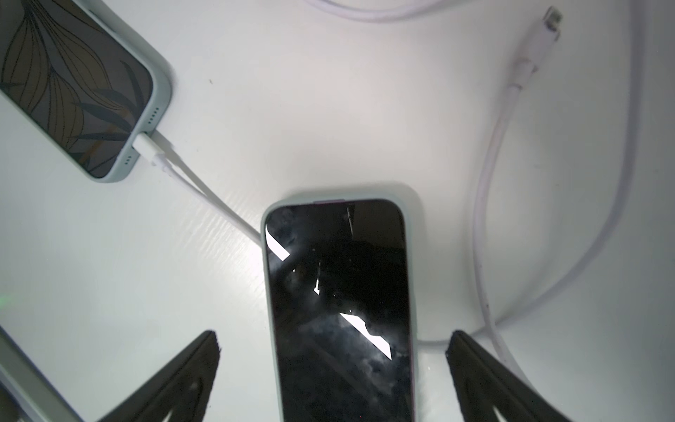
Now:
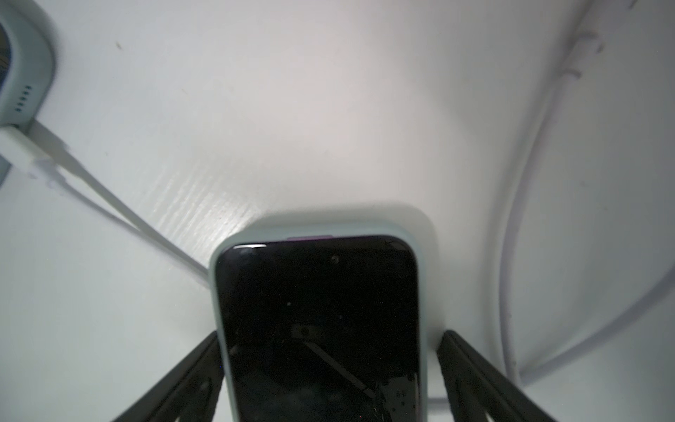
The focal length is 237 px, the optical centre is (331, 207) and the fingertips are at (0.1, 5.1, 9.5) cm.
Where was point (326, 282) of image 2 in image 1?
[340, 233]
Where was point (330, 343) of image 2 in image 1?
[342, 280]
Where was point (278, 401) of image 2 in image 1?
[304, 328]
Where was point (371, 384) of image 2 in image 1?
[373, 318]
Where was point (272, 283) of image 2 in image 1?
[302, 235]
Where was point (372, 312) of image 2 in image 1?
[373, 257]
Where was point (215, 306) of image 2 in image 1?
[263, 253]
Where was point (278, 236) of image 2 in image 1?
[307, 200]
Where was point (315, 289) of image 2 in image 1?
[332, 239]
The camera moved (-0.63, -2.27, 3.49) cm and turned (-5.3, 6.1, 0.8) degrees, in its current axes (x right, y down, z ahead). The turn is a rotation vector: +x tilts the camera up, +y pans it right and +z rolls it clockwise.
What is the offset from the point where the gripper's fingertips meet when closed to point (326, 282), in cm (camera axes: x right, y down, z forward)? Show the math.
In image 1: (340, 233)
Lens distortion: small
With the camera's turn undone = (340, 233) rotated by (5.3, -6.1, -0.8) degrees = (315, 211)
Shift in y = 211 - 282 = -71 px
Pixels from centre = 211 - 207 = 4 px
Depth = (focal length * move down - pixels from centre * move ahead) / shift = (237 * (-2.27) - 4 * 3.49) / (-71) = (-537.99 - 13.96) / (-71) = -551.95 / (-71) = 7.8 cm
Right of the camera: about -0.2 cm
Down from the camera: about 2.3 cm
Offset = (right, down, depth) - fingertips = (-0.2, 2.3, 7.8) - (0.1, 5.1, 9.5) = (-0.3, -2.8, -1.7) cm
Would closing now pinch that exact spot? no
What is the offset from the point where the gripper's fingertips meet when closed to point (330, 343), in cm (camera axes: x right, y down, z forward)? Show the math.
In image 1: (342, 280)
Lens distortion: small
With the camera's turn undone = (342, 280) rotated by (5.3, -6.1, -0.8) degrees = (318, 257)
Shift in y = 257 - 343 = -86 px
Pixels from centre = 257 - 207 = 50 px
Depth = (focal length * move down - pixels from centre * move ahead) / shift = (237 * (-2.27) - 50 * 3.49) / (-86) = (-537.99 - 174.5) / (-86) = -712.49 / (-86) = 8.3 cm
Right of the camera: about -0.1 cm
Down from the camera: about 4.4 cm
Offset = (right, down, depth) - fingertips = (-0.1, 4.4, 8.3) - (0.1, 5.1, 9.5) = (-0.2, -0.7, -1.2) cm
Would closing now pinch that exact spot? maybe
